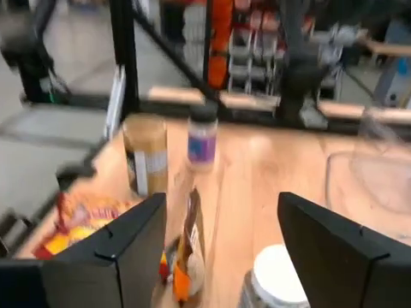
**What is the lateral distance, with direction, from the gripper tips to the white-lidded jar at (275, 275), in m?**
right: 0.047

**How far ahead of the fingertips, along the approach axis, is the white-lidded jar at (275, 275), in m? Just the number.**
0.058

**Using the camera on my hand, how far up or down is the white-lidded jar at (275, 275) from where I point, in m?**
down: 0.095

